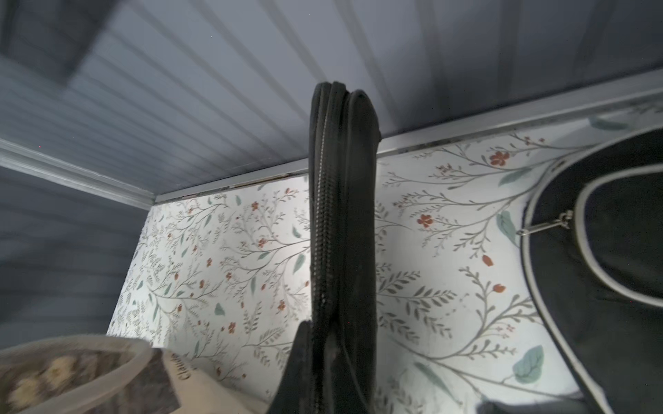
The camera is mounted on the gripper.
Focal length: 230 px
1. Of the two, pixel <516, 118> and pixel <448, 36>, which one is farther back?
That's pixel <516, 118>.
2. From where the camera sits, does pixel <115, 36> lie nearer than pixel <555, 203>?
no
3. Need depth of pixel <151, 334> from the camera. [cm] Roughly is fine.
Roughly 49 cm from the viewpoint.
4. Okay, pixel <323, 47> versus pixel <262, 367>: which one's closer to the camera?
It's pixel <323, 47>.
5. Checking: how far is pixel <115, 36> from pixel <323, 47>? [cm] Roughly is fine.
Somewhere around 21 cm.
